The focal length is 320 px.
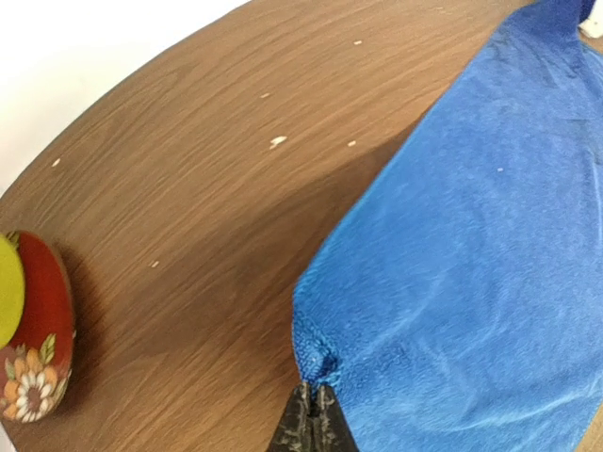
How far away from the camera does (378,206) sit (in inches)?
8.43

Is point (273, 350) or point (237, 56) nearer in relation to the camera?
point (273, 350)

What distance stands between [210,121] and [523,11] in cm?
46.4

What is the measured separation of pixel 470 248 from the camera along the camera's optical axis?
205mm

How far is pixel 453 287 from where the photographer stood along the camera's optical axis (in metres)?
0.20

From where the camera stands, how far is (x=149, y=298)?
0.20 m

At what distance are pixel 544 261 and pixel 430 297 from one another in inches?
4.26

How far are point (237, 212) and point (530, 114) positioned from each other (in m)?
0.29

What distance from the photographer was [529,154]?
0.754ft

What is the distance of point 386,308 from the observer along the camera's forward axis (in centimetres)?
19.2

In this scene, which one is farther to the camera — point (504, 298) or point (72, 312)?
point (504, 298)

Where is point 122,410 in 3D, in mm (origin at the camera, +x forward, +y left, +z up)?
(172, 131, -122)

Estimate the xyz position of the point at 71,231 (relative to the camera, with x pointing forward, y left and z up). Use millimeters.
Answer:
(208, 194, 4)

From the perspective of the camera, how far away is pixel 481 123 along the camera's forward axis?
0.24 metres

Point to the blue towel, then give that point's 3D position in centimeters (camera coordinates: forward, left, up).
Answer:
[472, 264], at (20.2, -11.4, -2.0)

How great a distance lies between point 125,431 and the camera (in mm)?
167

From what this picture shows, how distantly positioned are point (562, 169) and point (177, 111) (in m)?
0.35

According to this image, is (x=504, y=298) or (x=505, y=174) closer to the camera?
(x=504, y=298)
